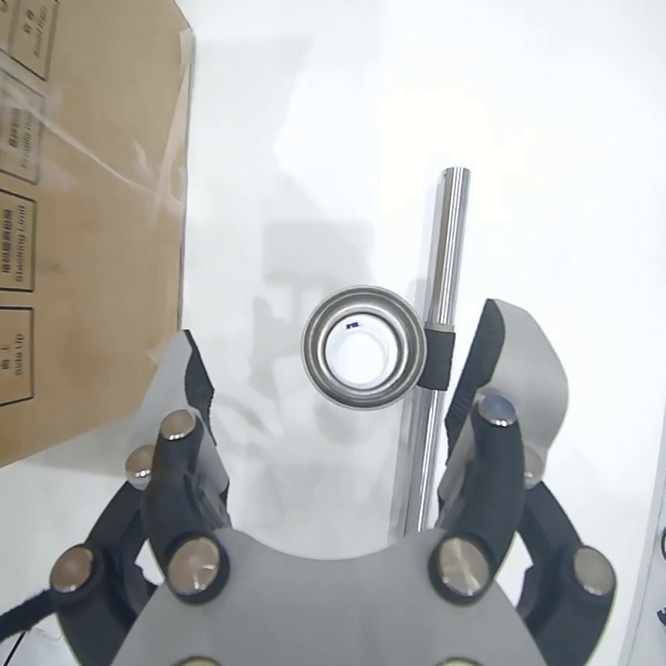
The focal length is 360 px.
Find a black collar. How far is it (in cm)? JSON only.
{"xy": [439, 358], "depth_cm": 19.6}
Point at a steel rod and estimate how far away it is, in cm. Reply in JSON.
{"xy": [448, 244], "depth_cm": 19.8}
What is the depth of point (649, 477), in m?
0.199
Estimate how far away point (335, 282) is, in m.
0.220
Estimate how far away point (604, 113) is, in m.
0.198
